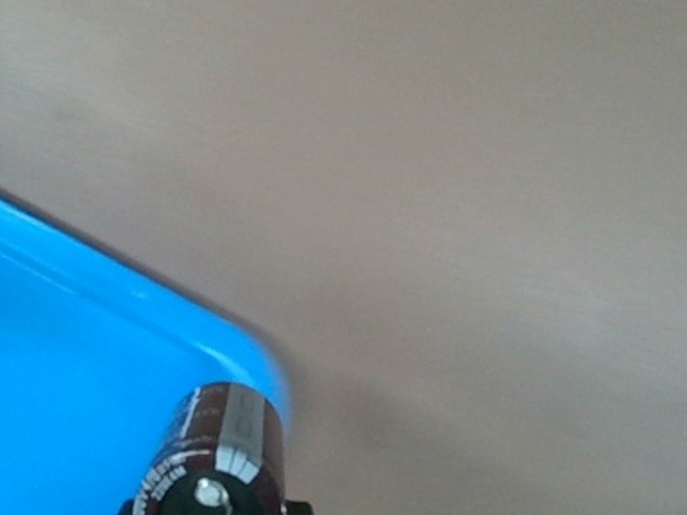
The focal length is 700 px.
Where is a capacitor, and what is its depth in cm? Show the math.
Pixel: (210, 498)
Opposite edges: (142, 483), (283, 483)
Apparent span = 283 − 142 = 141 px
Actual span ≈ 2.9 cm
Depth = focal length × actual span ÷ apparent span = 700 × 2.9 ÷ 141 = 14.4 cm
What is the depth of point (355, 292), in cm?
29.3
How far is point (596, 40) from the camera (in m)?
0.280
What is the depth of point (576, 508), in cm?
31.2
